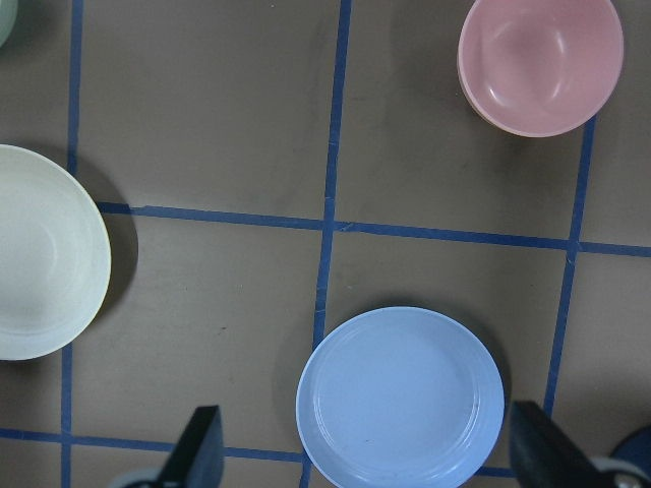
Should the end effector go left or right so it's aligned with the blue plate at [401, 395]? Going by the photo, right.
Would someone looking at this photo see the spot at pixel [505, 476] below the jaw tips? Yes.
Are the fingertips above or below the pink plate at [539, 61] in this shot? In the shot, the fingertips are below the pink plate at [539, 61].
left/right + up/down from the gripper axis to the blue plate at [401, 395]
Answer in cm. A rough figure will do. The gripper should go 6 cm to the right and 13 cm down.
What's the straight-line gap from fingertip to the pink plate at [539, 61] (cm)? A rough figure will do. About 40 cm from the pink plate at [539, 61].
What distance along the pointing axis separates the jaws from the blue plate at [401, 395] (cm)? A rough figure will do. It's 30 cm.
